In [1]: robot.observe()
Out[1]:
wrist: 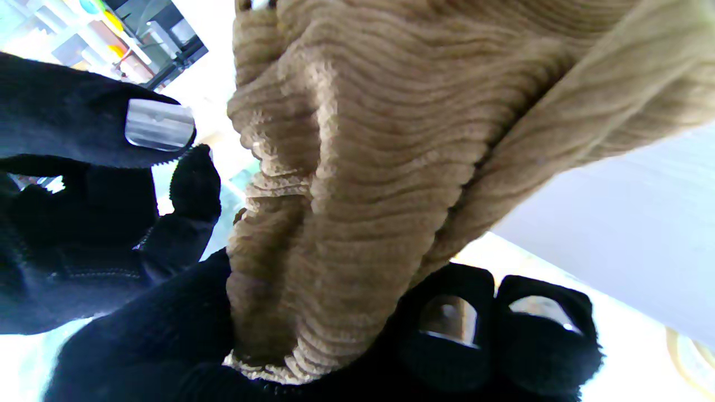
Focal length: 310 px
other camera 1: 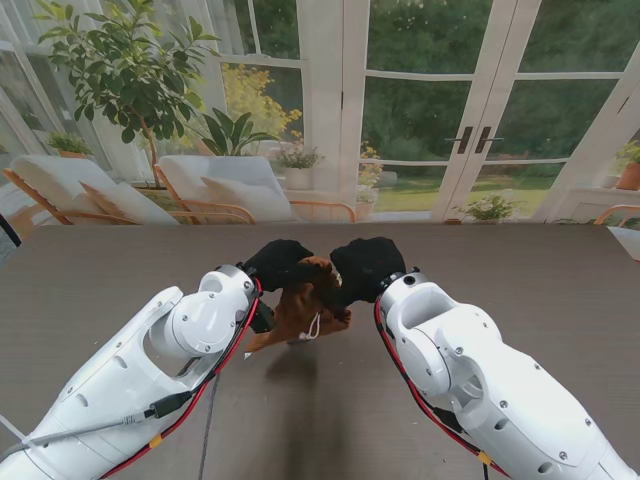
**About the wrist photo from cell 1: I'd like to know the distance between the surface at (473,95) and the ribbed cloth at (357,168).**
~0.033 m

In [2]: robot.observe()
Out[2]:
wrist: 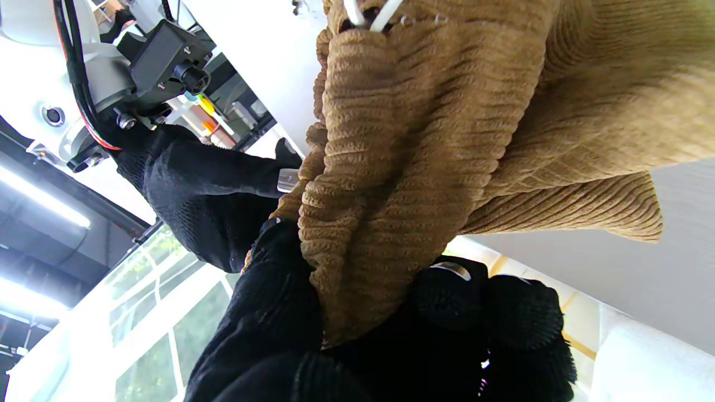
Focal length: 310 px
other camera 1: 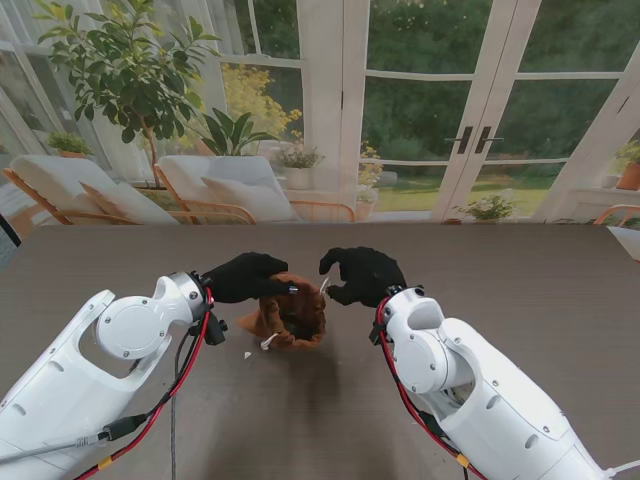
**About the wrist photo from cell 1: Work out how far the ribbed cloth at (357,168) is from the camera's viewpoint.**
~0.075 m

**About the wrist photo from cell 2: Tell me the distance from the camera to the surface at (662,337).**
~0.355 m

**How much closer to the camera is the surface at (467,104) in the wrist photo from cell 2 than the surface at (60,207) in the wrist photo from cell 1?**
0.029 m

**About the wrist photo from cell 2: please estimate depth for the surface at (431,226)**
~0.090 m

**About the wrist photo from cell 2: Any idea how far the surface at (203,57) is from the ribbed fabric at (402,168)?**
~0.167 m

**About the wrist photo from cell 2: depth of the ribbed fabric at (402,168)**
~0.091 m

